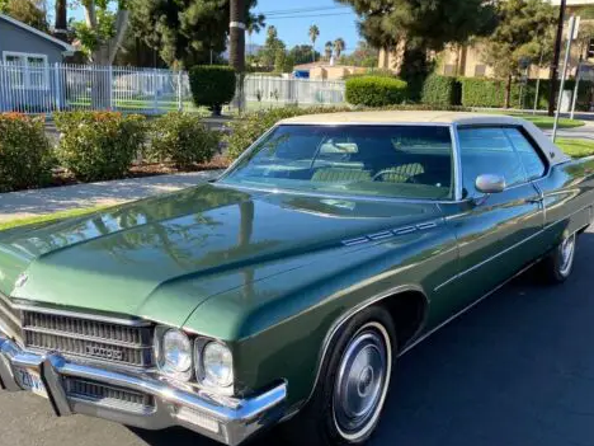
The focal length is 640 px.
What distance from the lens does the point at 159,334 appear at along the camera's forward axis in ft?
7.83

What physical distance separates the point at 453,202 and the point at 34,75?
65.4ft

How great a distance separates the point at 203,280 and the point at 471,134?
254cm

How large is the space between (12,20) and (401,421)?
24986 millimetres

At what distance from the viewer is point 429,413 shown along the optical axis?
11.2 feet

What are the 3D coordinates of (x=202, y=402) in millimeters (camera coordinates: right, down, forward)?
(-341, 645, 2281)

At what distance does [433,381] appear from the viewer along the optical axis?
3793 millimetres

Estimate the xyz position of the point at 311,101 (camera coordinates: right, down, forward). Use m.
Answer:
(0.72, -6.05, 32.09)

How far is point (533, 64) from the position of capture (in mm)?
46638

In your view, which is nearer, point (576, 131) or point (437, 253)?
point (437, 253)

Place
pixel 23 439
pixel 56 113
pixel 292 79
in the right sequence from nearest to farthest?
pixel 23 439 → pixel 56 113 → pixel 292 79

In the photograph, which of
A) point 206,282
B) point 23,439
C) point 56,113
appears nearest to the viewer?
point 206,282

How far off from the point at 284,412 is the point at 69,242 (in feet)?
4.38

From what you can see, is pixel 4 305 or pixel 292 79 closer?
pixel 4 305

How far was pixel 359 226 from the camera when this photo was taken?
3255mm

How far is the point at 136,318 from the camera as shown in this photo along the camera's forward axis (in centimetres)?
237

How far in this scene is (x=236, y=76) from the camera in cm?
2466

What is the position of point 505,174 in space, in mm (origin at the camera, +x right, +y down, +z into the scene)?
(1484, -341, 4583)

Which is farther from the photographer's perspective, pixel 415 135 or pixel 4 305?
pixel 415 135

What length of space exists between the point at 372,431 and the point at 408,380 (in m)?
0.78

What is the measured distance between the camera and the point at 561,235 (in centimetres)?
531

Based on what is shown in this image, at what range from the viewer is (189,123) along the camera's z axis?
11629mm

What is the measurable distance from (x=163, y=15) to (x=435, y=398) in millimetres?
40796
